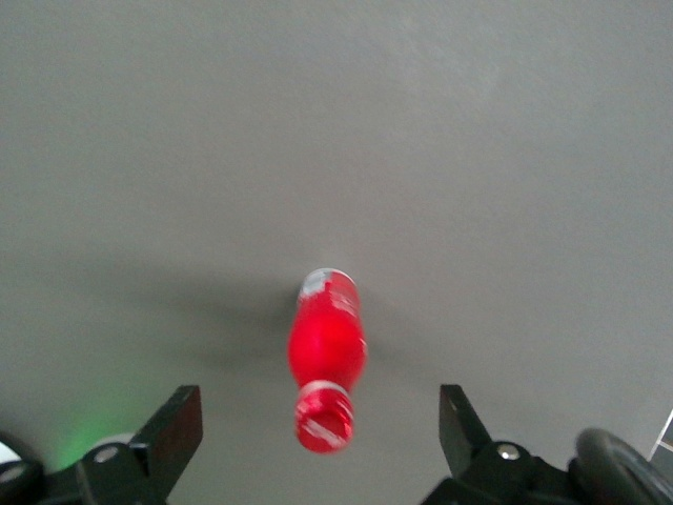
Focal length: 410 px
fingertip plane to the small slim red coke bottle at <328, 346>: 6.5 centimetres
